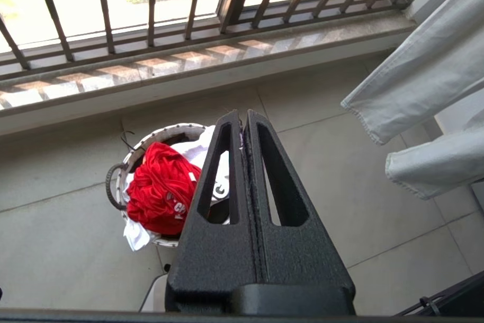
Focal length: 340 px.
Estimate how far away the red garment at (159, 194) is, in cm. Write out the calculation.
Physical size ≈ 23.4 cm
Opposite edges: (148, 229), (174, 150)
Size in the image = √((174 − 148)² + (229 − 150)²) = 83 px
Distance = focal length × physical size / size in the image = 340 × 23.4 / 83 = 95.9 cm
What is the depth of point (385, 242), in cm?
146.7
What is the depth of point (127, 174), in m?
1.020
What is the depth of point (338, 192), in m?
1.499
